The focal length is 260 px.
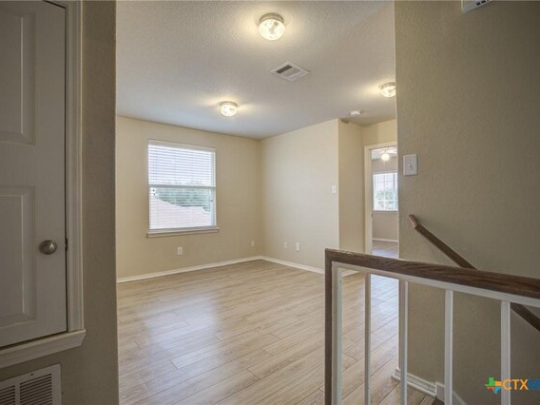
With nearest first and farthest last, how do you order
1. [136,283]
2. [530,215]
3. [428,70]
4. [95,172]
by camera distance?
[95,172] < [530,215] < [428,70] < [136,283]

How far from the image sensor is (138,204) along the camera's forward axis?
12.6 feet

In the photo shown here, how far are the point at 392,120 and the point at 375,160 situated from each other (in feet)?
13.7

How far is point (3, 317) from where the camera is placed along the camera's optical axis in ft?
2.85

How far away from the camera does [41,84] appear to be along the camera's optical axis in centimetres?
93

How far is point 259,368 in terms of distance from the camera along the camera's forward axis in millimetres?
1779

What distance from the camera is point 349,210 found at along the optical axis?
4188 mm

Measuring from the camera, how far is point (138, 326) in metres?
2.37

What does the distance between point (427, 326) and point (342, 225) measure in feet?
8.20

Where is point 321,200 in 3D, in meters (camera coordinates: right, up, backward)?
(0.83, 0.04, -4.27)

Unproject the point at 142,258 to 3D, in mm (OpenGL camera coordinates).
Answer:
(-1895, -821, -3847)

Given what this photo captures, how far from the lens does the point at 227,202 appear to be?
4.84m

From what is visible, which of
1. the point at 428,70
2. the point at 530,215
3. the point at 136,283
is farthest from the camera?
the point at 136,283

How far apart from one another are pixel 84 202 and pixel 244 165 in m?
4.13

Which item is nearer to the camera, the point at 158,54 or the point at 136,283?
the point at 158,54

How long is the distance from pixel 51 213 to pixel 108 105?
495 mm

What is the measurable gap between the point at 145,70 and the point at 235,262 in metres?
3.43

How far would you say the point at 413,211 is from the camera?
1.66 m

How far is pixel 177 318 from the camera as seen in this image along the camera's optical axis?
2.53m

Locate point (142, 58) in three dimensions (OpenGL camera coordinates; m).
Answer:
(-1.09, 1.23, -2.22)

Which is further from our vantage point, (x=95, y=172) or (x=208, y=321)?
(x=208, y=321)

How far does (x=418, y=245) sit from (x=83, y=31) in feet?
6.54

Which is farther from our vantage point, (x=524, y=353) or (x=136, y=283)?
(x=136, y=283)
